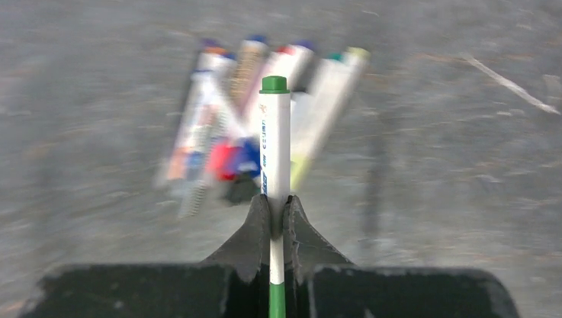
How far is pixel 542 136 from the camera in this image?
214 mm

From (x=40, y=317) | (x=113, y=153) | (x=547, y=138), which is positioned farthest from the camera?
(x=113, y=153)

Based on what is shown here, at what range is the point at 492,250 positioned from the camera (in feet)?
0.718

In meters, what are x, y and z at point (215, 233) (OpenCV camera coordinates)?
(-0.058, 0.066, 0.291)

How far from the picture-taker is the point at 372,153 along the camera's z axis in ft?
0.820

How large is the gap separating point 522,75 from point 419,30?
0.076 m

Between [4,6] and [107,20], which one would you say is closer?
[107,20]

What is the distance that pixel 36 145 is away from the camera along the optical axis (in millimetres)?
378

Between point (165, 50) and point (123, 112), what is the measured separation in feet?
0.250

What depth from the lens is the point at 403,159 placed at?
24.2cm

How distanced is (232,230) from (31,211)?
0.848 feet

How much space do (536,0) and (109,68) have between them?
0.373m

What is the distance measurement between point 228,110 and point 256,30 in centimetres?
7.9

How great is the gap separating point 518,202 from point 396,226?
0.080m

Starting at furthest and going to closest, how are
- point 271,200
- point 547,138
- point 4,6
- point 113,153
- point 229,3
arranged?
point 4,6
point 113,153
point 229,3
point 547,138
point 271,200

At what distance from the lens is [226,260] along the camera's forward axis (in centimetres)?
7.6

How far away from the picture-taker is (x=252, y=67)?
280 mm

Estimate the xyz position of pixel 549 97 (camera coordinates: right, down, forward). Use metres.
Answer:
(0.176, -0.040, 0.214)

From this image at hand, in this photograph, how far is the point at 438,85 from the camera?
237 millimetres

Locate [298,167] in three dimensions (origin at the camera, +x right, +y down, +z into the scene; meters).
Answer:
(0.014, 0.007, 0.261)

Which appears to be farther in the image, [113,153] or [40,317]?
[113,153]

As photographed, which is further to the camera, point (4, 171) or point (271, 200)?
point (4, 171)

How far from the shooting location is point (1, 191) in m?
0.394
